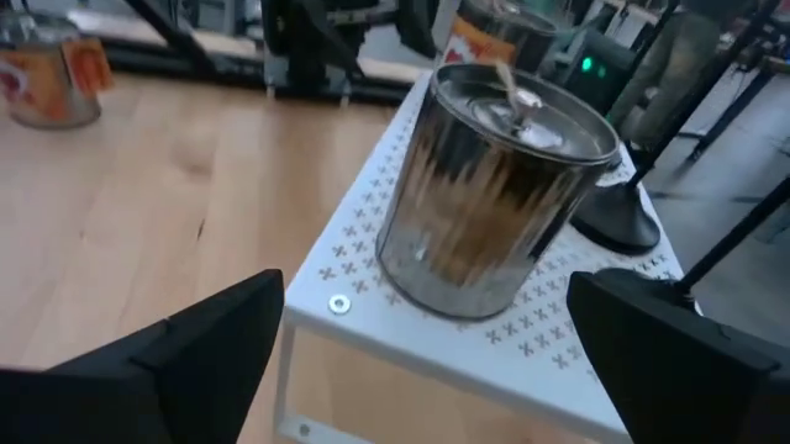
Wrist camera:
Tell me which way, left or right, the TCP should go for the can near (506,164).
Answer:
Right
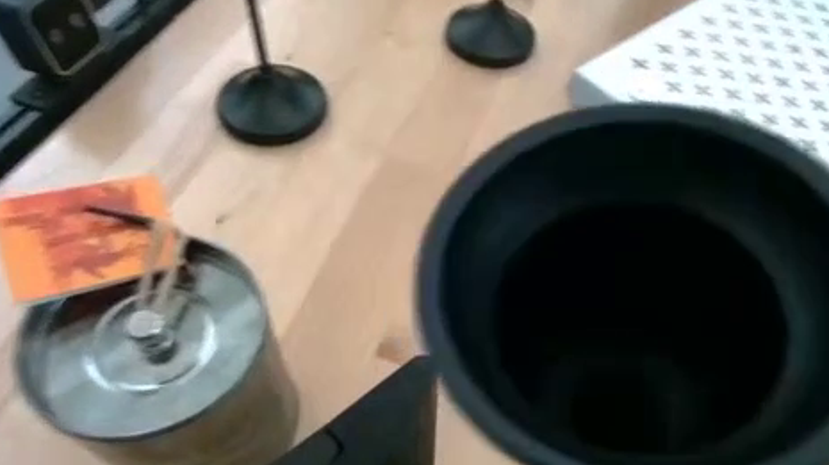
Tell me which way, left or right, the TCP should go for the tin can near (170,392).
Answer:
Left
